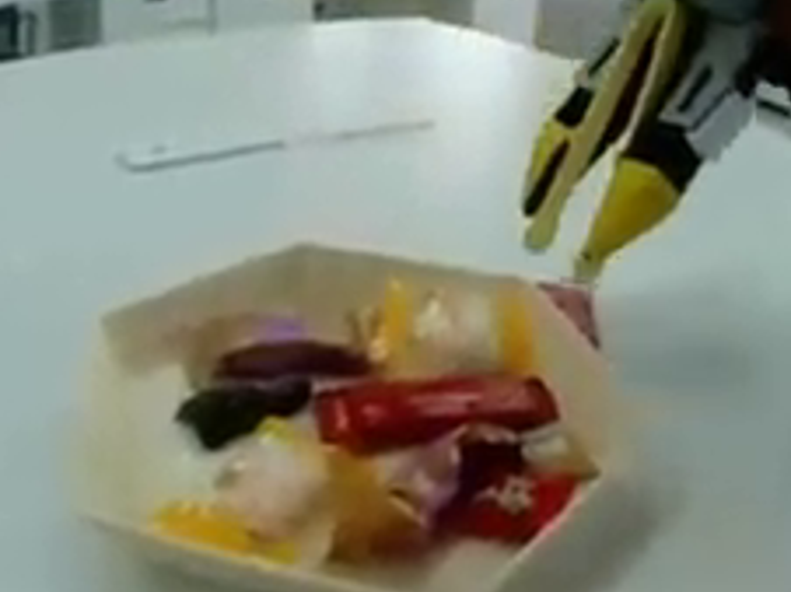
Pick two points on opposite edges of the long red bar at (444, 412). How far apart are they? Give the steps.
True span ≈ 9.6 cm
Opposite edges: (316, 419), (558, 407)
Apparent span = √((558 − 316)² + (419 − 407)²) = 242 px
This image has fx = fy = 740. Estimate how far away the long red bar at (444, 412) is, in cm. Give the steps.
Distance from the camera = focal length × true span ÷ apparent span = 740 × 9.6 ÷ 242 = 29.4 cm
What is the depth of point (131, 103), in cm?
71.3
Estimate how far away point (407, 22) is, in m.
1.281
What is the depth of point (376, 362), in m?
0.307
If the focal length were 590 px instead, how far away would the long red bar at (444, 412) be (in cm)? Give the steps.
Distance from the camera = focal length × true span ÷ apparent span = 590 × 9.6 ÷ 242 = 23.4 cm
